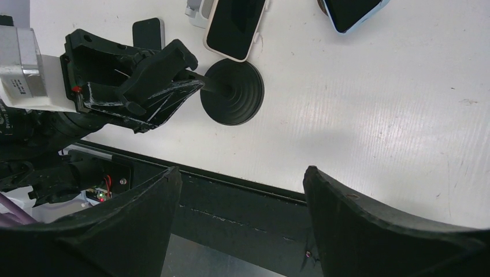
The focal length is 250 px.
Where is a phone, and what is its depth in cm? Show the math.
Location: (235, 15)
Endpoints: (209, 16), (255, 32)
Apparent size = √((255 − 209)² + (32 − 16)²) = 49 px
Actual size ≈ 7.5 cm
Distance = focal length × actual size ÷ apparent size = 250 × 7.5 ÷ 49 = 38.3 cm
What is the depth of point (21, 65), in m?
0.182
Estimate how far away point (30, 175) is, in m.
0.318
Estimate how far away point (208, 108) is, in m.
0.434
